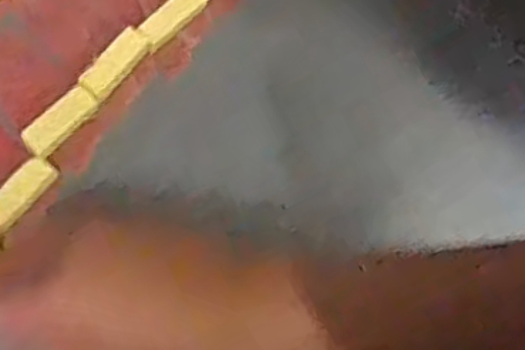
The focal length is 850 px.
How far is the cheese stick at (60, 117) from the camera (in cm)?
51.2
